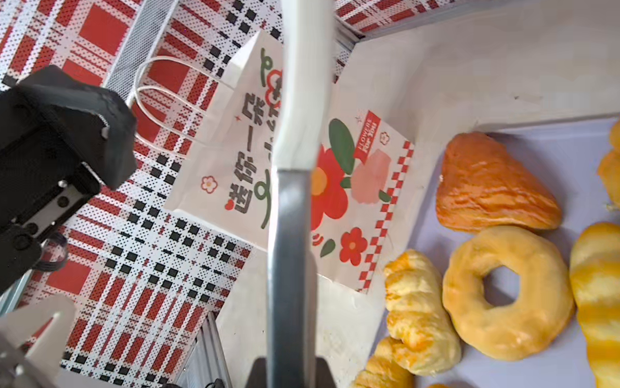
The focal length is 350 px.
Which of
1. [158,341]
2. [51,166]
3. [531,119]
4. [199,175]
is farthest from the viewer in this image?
[158,341]

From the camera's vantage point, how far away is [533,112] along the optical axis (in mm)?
386

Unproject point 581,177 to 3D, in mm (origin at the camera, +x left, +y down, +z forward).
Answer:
(-229, -14, 319)

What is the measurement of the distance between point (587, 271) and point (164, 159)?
735 mm

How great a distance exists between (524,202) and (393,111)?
0.306 metres

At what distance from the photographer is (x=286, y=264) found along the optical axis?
0.065 meters

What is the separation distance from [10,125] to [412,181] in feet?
1.428

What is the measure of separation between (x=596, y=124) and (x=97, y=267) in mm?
871

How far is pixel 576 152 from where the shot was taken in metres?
0.331

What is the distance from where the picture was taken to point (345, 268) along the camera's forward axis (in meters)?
0.456

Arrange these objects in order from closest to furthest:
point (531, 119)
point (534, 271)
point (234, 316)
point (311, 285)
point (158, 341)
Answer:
point (311, 285), point (534, 271), point (531, 119), point (234, 316), point (158, 341)

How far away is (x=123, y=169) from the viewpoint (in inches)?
6.72

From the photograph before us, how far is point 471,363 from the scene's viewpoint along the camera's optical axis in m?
0.332

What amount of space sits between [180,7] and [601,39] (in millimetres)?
695

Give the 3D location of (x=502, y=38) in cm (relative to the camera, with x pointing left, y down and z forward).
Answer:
(-24.2, -18.5, 46.1)

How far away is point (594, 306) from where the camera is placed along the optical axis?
253 mm

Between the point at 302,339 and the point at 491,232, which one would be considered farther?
the point at 491,232

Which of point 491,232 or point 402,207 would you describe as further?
point 402,207

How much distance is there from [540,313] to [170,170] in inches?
27.91

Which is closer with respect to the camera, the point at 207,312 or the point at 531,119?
the point at 531,119

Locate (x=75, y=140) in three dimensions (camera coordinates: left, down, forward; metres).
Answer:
(0.124, -0.026, 0.173)

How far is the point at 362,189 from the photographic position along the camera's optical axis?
46.4cm

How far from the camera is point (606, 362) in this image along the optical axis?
0.239m
